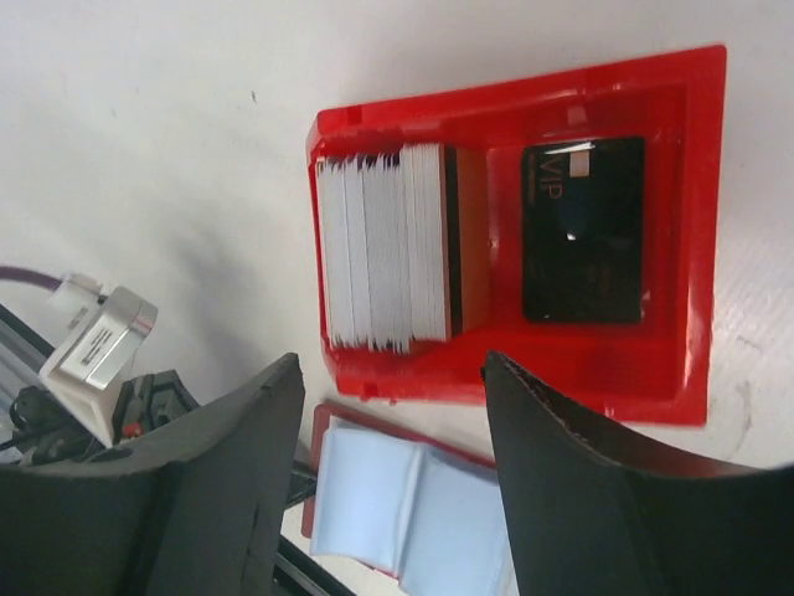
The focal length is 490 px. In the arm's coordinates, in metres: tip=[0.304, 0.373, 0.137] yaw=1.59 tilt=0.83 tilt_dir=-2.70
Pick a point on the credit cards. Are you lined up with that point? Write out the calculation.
Credit cards: at (383, 247)
Where the gripper would land, going straight down: (493, 304)
Error right in the picture ≈ -0.036 m
Error up in the picture ≈ 0.032 m
Picture right, in the arm's axes = (cos(yaw), sin(yaw)) = (cos(1.59), sin(1.59)) = (-0.019, 1.000)
Picture up, in the arm's axes = (-sin(yaw), cos(yaw)) = (-1.000, -0.019)
Move = error right * picture right + error up * picture up = -0.036 * (-0.019, 1.000) + 0.032 * (-1.000, -0.019) = (-0.031, -0.037) m
Goal = tip + move = (0.304, 0.373) + (-0.031, -0.037) = (0.273, 0.336) m
Distance to move = sqrt((-0.031)^2 + (-0.037)^2) = 0.048 m
Lined up (within 0.02 m)? 0.048 >= 0.02, so no
